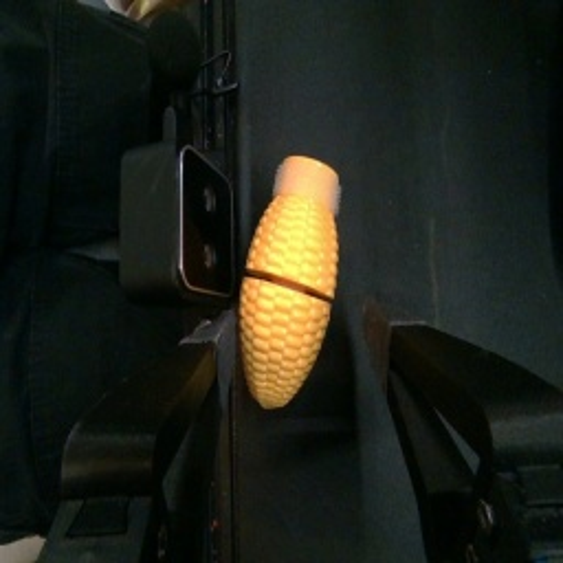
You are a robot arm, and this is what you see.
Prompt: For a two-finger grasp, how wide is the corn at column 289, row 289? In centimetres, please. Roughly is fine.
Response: about 4cm

